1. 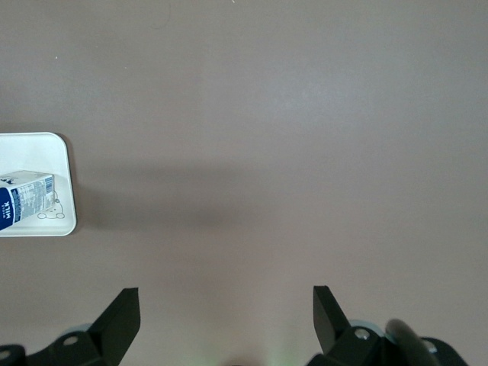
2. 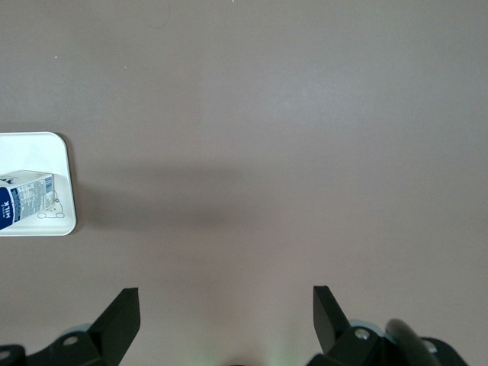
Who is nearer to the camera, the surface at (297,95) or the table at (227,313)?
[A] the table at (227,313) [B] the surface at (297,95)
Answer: B
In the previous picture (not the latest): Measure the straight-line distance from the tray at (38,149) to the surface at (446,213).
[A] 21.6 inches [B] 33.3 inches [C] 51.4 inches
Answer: B
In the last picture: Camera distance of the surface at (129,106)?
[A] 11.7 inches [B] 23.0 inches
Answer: B
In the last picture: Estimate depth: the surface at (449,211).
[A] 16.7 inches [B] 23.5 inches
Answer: B
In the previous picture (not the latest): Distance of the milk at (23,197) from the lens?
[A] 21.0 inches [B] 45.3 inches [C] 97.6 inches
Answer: A
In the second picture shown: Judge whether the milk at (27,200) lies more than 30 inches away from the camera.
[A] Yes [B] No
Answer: B
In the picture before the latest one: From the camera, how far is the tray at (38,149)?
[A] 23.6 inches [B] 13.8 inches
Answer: A
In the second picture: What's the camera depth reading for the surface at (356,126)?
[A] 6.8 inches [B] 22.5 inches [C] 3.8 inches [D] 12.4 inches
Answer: B
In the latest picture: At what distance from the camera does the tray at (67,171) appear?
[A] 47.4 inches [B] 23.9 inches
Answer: B
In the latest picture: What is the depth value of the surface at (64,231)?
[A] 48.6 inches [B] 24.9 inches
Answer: B
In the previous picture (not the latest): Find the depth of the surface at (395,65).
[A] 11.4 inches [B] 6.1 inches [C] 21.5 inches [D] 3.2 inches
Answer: C
